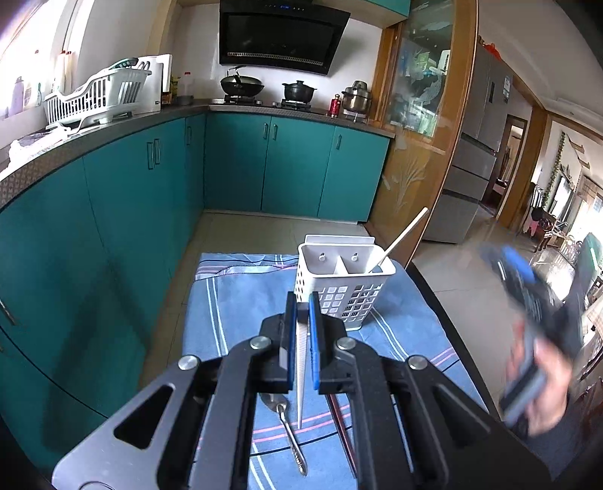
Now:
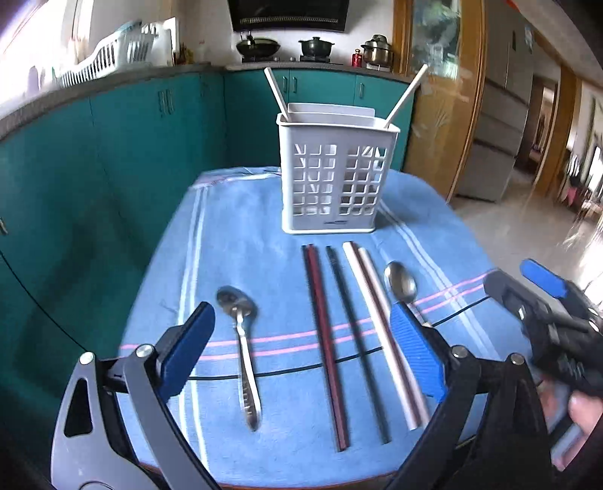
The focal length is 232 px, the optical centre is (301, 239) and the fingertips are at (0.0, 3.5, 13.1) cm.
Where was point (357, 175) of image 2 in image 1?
[357, 300]
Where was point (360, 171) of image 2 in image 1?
[360, 298]
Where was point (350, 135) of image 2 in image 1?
[358, 279]
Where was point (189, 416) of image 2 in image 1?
[262, 478]
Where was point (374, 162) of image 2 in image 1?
[371, 292]
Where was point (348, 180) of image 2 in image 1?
[350, 304]
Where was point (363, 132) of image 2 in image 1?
[368, 277]
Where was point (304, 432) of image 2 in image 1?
[336, 470]
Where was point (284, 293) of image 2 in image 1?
[305, 389]
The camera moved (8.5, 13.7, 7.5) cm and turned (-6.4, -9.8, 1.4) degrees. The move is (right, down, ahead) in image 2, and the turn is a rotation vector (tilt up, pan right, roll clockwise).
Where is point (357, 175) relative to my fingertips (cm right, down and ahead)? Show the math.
Match in image 1: (357, 300)
Lens distortion: too large to triangulate
Estimated depth ~ 27.3 cm
Right of the camera ~ 6.9 cm
Down from the camera ~ -7.9 cm
Offset = (right, down, depth) - fingertips = (6.9, -7.9, 27.3) - (0.0, 3.5, 13.1) = (6.9, -11.4, 14.2) cm
Between the fingers? no
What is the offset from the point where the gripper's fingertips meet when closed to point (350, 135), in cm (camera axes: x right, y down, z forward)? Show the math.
Match in image 1: (358, 279)
Lens distortion: too large to triangulate
Estimated depth ~ 23.5 cm
Right of the camera ~ 5.5 cm
Down from the camera ~ -11.6 cm
Offset = (right, down, depth) - fingertips = (5.5, -11.6, 23.5) - (0.0, 3.5, 13.1) = (5.5, -15.1, 10.4) cm
Between the fingers? no
